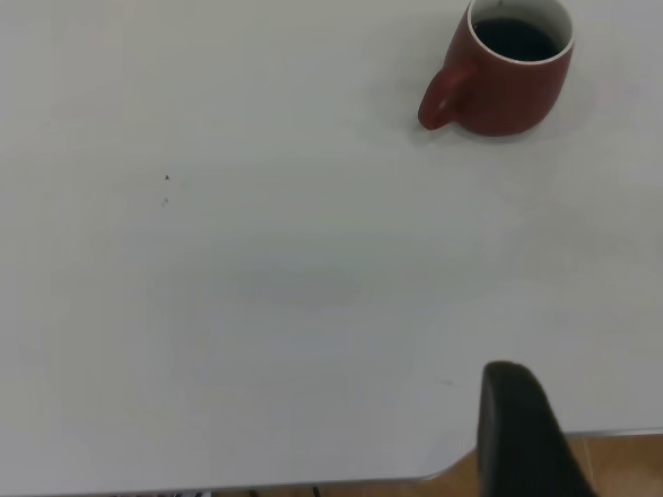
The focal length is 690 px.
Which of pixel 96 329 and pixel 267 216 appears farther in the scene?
pixel 267 216

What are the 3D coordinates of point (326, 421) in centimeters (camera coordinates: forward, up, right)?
(46.0, -11.5, -0.3)

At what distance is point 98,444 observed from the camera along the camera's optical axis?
45.3cm

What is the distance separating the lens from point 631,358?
1.581 feet

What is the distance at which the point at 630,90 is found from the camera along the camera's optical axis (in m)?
0.58

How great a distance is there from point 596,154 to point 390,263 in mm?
196

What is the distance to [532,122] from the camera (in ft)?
1.81

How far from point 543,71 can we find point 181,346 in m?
0.32

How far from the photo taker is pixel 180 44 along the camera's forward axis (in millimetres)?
597

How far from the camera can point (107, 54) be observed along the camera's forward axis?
59.1 centimetres

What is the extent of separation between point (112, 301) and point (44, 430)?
0.312 ft

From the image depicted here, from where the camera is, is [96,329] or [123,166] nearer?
[96,329]

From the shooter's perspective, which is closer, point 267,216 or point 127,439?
point 127,439

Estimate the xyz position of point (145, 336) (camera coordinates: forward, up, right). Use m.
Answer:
(0.484, -0.061, -0.129)

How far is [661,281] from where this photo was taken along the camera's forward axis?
50.8 centimetres

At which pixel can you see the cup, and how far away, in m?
(508, 81), 0.502 m

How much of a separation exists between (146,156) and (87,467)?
0.23m

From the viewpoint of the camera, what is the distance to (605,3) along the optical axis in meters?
0.63
